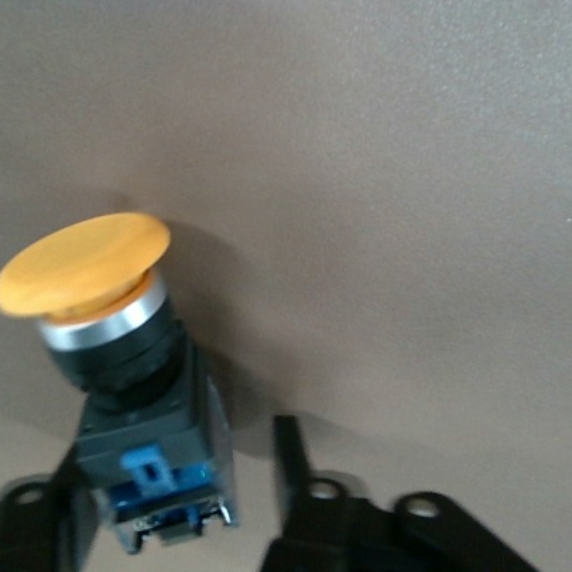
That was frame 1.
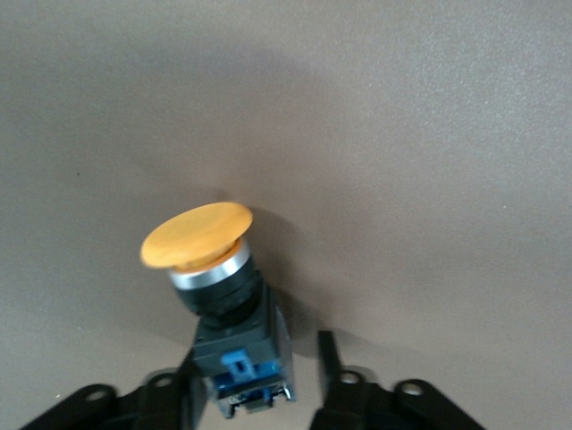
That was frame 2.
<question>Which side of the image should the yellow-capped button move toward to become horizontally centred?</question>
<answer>Right.</answer>
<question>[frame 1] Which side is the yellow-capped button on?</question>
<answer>Left.</answer>
